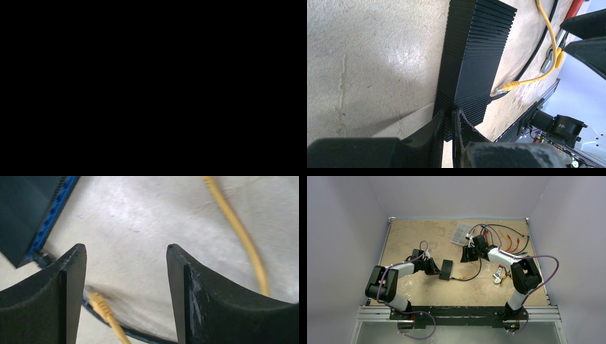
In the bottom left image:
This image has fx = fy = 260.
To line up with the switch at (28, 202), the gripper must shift left.
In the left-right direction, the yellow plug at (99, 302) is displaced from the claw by 1.0 inches to the left.
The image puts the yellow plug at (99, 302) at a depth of 9.3 inches.
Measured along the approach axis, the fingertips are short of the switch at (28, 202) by 3.2 inches.
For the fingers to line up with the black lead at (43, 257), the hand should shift 3.1 inches to the left.
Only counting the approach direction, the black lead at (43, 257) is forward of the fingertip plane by 2.5 inches.
